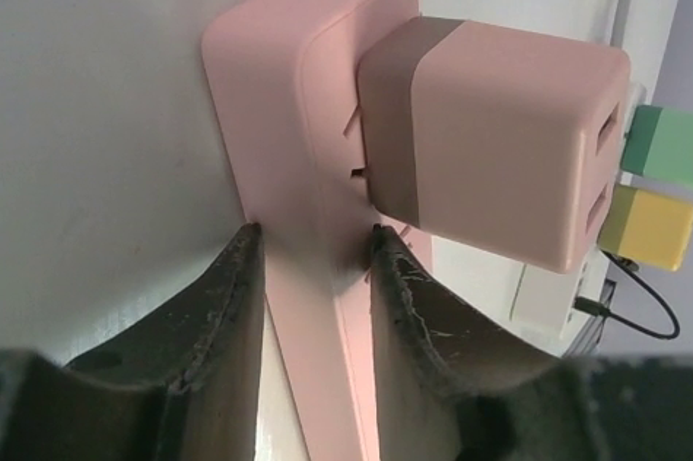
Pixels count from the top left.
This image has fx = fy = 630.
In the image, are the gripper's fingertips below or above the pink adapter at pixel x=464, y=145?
Below.
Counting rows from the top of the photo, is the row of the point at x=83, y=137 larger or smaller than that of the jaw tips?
Smaller.
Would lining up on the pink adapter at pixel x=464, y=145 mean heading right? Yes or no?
Yes.
